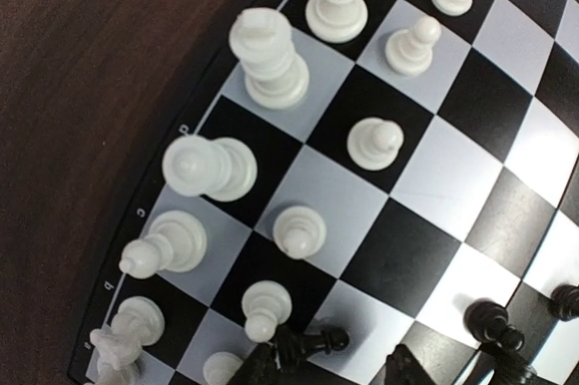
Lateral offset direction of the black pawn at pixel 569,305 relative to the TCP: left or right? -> right
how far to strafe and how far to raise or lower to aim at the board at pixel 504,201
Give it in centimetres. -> right 6 cm, up 4 cm
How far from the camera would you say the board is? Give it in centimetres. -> 11 cm
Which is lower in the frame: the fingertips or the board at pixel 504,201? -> the fingertips
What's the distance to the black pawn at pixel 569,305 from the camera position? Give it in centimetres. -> 11 cm
